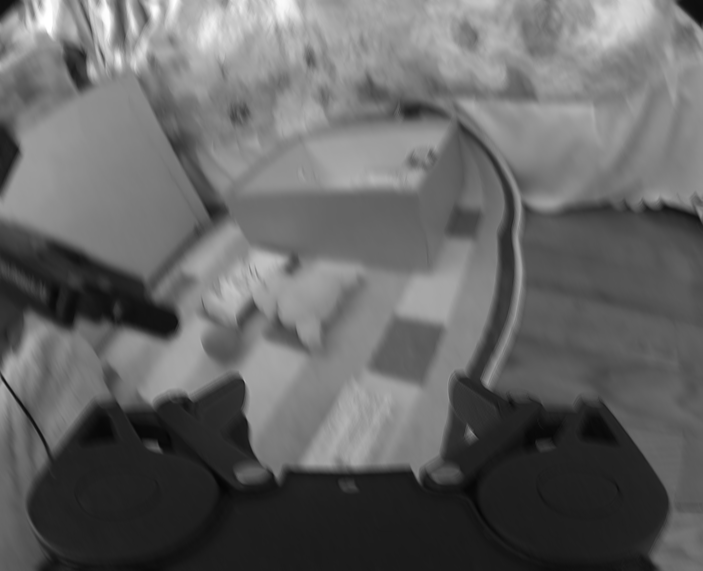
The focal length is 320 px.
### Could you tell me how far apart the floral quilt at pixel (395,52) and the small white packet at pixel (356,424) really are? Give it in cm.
Approx. 46.1 cm

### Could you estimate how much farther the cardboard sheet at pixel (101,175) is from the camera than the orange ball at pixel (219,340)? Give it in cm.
Approx. 7.5 cm

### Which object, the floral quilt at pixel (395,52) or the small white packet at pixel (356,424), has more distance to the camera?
The floral quilt

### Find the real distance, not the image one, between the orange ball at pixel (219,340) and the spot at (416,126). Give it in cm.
Approx. 38.9 cm

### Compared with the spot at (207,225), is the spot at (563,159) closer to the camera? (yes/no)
Yes

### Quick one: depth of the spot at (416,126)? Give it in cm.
Approx. 41.7 cm

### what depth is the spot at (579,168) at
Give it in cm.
Approx. 30.9 cm

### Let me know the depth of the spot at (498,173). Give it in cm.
Approx. 38.7 cm

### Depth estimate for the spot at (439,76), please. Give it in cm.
Approx. 35.5 cm

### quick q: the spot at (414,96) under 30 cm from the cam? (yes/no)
No

